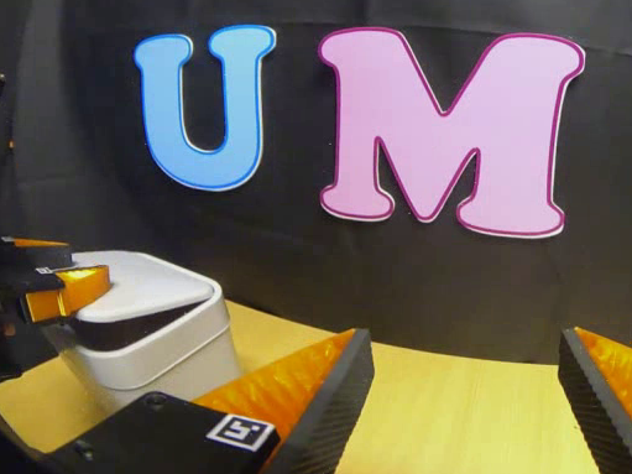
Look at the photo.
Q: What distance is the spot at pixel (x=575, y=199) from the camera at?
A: around 0.493 metres
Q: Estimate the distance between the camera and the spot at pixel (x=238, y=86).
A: around 0.662 metres
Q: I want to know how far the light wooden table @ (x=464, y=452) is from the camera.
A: around 0.483 metres
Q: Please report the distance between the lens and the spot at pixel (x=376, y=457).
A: around 0.496 metres
